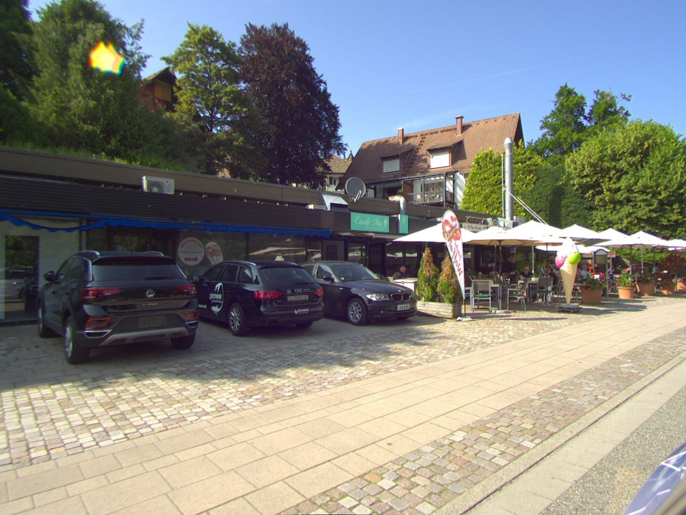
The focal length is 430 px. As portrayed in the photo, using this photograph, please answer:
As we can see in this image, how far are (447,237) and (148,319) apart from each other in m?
6.75

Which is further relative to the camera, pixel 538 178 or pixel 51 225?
pixel 538 178

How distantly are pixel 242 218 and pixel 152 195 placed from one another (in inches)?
101

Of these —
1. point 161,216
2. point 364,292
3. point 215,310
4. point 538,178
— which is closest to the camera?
point 215,310

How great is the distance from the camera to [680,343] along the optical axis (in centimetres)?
739

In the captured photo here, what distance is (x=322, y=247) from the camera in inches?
670

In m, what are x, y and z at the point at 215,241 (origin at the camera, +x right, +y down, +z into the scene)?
(-4.73, -0.56, 15.73)

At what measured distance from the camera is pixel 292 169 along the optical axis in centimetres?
4051

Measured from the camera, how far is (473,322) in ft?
32.2

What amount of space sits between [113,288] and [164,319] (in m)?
0.81

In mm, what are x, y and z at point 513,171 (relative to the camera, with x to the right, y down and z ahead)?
(12363, -6008, 31084)

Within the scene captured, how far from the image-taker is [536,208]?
98.6ft

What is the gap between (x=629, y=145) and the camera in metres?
27.3

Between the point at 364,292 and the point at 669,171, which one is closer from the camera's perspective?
the point at 364,292

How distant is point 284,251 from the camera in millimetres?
16748

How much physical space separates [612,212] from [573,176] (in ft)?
11.8

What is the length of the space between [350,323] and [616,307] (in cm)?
844

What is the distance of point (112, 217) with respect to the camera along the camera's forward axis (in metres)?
10.1

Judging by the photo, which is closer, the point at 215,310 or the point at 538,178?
the point at 215,310

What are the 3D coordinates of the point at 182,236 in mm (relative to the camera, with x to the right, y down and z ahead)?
(-4876, -604, 12785)

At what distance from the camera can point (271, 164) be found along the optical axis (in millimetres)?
39335

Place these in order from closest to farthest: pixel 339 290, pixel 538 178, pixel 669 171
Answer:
pixel 339 290 → pixel 669 171 → pixel 538 178

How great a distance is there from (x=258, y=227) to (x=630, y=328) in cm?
959
